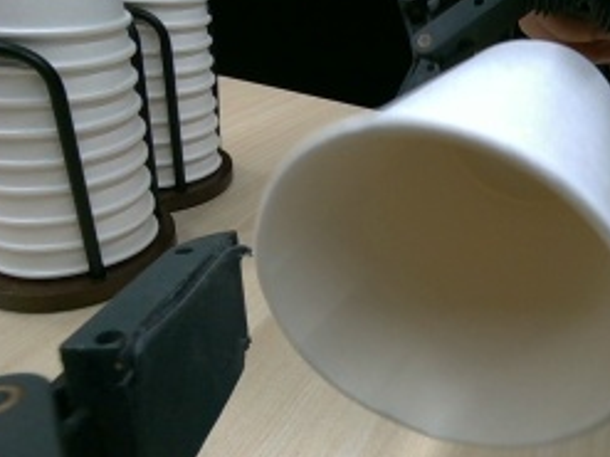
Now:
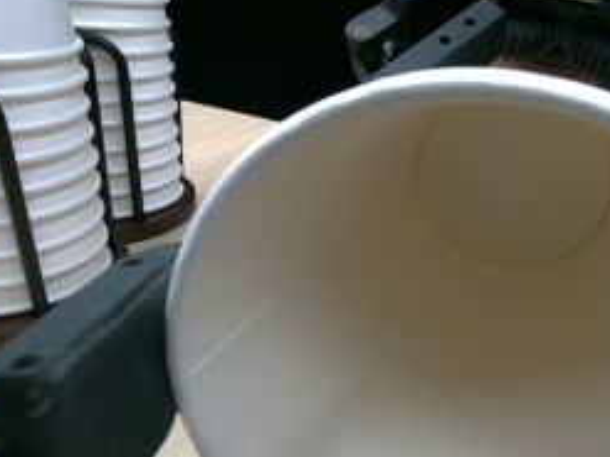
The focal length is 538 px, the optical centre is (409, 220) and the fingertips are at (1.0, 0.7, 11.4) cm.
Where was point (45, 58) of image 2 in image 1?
[97, 31]
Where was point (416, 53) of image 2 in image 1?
[453, 13]
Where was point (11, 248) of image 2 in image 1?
[70, 213]
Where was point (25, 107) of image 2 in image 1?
[80, 79]
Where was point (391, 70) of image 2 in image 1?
[432, 30]
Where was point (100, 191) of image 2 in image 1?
[146, 161]
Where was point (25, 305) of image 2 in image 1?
[83, 267]
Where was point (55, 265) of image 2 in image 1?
[109, 230]
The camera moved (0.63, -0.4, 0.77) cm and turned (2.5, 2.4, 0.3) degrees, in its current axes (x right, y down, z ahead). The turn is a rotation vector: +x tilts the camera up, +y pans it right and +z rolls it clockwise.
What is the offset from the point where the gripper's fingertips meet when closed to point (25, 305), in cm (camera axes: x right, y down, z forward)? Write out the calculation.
Same point in image 1: (83, 267)
Lens distortion: small
Without the rotation = (83, 267) rotated by (-2.5, -2.4, -0.3) degrees = (50, 294)
Disparity in x = 50 - 25 = 25 px
Pixels from centre = 50 - 409 = -359 px
Depth = (focal length · move right - pixels from centre · move ahead) / disparity = (538 · 0.63 - (-359) · 0.77) / 25 = (338.94 - (-276.43)) / 25 = 615.37 / 25 = 24.6 cm
Right of the camera ≈ -17.8 cm
Down from the camera ≈ 3.9 cm
From the fingertips = (right, down, depth) - fingertips = (-17.8, 3.9, 24.6) - (1.0, 0.7, 11.4) = (-18.8, 3.2, 13.2) cm
Is that point where the fingertips would close? no
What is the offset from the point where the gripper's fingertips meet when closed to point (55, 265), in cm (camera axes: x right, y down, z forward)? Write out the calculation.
Same point in image 1: (109, 230)
Lens distortion: small
Without the rotation = (109, 230) rotated by (-2.5, -2.4, -0.3) degrees = (78, 256)
Disparity in x = 78 - 55 = 23 px
Pixels from centre = 78 - 409 = -331 px
Depth = (focal length · move right - pixels from centre · move ahead) / disparity = (538 · 0.63 - (-331) · 0.77) / 23 = (338.94 - (-254.87)) / 23 = 593.81 / 23 = 25.8 cm
Right of the camera ≈ -17.2 cm
Down from the camera ≈ 2.2 cm
From the fingertips = (right, down, depth) - fingertips = (-17.2, 2.2, 25.8) - (1.0, 0.7, 11.4) = (-18.2, 1.5, 14.4) cm
Is that point where the fingertips would close? no
